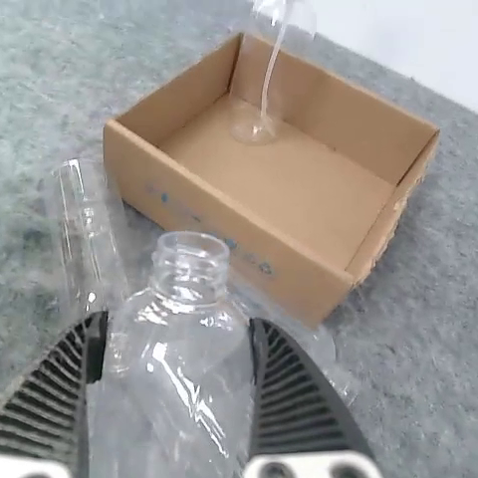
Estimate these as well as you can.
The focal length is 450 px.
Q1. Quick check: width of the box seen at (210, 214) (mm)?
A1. Around 193 mm.

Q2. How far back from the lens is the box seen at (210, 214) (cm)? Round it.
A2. Around 28 cm.

